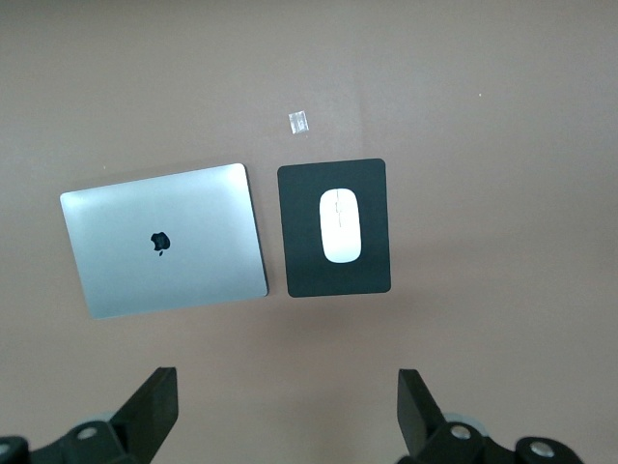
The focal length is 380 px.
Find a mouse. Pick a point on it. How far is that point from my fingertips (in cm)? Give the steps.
Where the fingertips would meet: pixel (288, 377), depth ≈ 16.4 cm
Mouse: pixel (340, 222), depth ≈ 57.1 cm
Forward = object depth − fingertip depth = 57.1 − 16.4 = 40.7 cm
Right of the fingertips ≈ 5.3 cm
Down from the fingertips ≈ -8.3 cm
Straight-line distance = √(forward² + right² + down²) = √(40.7² + 5.3² + (-8.3)²) = 41.9 cm
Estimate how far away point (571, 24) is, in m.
0.506
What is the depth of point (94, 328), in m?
0.628
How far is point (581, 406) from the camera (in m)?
0.596
